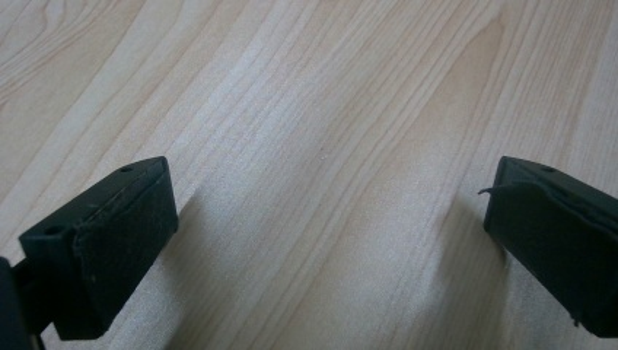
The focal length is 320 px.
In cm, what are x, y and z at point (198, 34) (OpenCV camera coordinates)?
(-4.3, -5.5, 12.4)

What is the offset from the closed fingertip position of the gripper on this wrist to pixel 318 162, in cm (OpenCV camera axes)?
(-0.7, -0.6, -0.8)

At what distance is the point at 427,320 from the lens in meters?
0.086

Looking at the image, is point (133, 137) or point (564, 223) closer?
point (564, 223)

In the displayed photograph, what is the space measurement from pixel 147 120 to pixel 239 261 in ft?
0.194

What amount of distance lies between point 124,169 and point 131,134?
3.8 cm

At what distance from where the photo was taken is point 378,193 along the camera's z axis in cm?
9.9

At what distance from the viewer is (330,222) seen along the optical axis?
9.6cm

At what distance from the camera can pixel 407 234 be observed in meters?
0.094

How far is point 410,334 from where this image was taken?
0.276 feet

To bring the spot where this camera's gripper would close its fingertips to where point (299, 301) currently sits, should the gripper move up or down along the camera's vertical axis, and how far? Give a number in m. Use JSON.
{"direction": "down", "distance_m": 0.033}

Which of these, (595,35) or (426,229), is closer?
(426,229)

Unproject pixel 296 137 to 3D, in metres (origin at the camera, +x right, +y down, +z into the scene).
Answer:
(-0.004, -0.013, 0.106)

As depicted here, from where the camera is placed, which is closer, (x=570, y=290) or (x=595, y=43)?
(x=570, y=290)

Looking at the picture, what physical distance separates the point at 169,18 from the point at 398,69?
3.68 inches

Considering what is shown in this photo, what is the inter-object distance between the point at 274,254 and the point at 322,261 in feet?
0.046

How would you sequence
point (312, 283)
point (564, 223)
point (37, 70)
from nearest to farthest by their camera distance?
point (564, 223)
point (312, 283)
point (37, 70)

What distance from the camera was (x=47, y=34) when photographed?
124mm

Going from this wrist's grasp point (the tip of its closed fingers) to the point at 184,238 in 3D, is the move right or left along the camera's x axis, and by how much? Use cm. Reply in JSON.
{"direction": "left", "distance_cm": 4.7}

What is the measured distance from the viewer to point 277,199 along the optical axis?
9.8cm

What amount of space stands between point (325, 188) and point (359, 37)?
6.4 cm

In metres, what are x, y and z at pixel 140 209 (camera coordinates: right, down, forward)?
(-0.037, 0.007, 0.068)

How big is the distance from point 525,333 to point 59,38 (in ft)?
0.615

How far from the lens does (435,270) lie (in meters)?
0.091

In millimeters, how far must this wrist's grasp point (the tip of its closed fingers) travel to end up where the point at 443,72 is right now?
57

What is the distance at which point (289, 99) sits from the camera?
0.112 m

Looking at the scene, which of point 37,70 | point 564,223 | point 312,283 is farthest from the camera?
point 37,70
